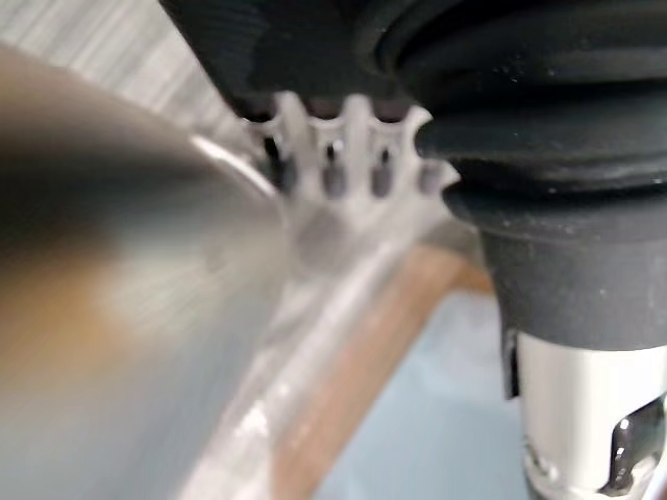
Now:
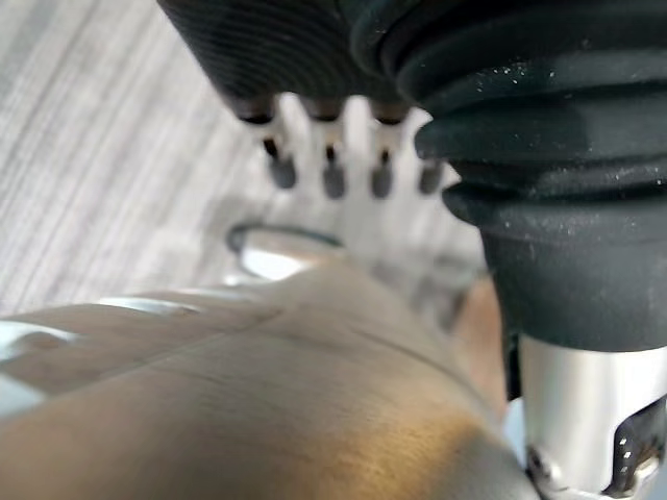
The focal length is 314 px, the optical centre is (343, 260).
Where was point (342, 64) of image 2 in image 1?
on the gripper
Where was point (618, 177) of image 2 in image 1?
on the gripper
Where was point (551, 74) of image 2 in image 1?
on the gripper
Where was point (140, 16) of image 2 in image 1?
out of view
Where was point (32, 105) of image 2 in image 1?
out of view
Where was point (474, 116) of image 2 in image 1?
on the gripper
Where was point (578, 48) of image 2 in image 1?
on the gripper
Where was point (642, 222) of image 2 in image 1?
on the gripper
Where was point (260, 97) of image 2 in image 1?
on the gripper
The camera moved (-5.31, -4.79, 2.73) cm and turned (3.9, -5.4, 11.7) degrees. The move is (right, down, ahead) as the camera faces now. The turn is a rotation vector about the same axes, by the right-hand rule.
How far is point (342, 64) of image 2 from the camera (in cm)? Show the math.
Same point in image 1: it moves with the camera, so can't triangulate
Estimated depth ≈ 7.9 cm
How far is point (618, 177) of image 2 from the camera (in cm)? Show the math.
Same point in image 1: it moves with the camera, so can't triangulate
Estimated depth ≈ 4.6 cm
